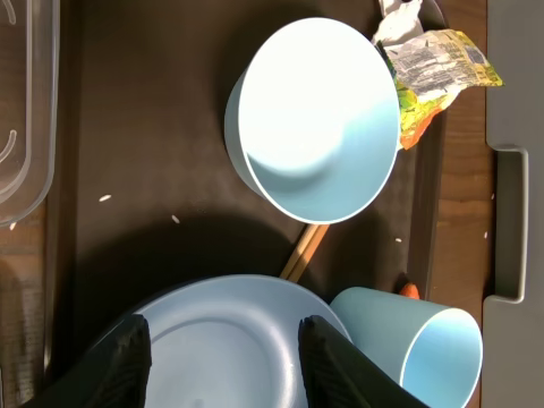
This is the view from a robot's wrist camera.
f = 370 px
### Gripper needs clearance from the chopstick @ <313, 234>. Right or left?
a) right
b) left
b) left

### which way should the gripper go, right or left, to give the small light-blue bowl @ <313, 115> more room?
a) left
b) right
a) left

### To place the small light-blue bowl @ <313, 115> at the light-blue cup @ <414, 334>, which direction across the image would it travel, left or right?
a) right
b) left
a) right

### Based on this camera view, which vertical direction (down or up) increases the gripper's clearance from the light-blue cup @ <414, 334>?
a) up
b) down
a) up

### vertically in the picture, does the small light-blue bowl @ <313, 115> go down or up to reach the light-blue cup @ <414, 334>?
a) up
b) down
b) down

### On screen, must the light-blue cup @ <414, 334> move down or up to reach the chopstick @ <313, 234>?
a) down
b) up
b) up

